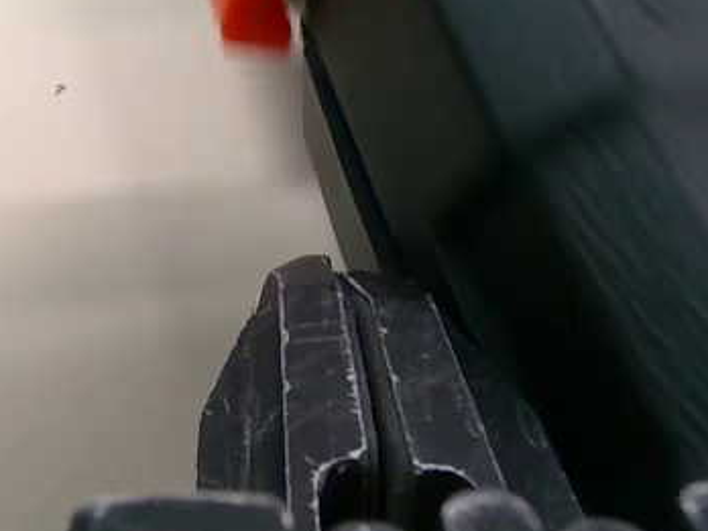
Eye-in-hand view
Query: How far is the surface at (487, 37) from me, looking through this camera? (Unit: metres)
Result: Roughly 0.07 metres from the viewpoint.
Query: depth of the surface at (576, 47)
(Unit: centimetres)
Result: The surface at (576, 47) sits about 7 centimetres away.
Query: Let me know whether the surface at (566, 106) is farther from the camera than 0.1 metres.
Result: No.
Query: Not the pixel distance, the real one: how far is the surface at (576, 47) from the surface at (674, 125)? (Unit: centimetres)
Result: Approximately 1 centimetre.
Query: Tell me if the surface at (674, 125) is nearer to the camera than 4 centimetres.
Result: No.
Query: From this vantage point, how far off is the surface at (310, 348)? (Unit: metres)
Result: I'd say 0.07 metres.
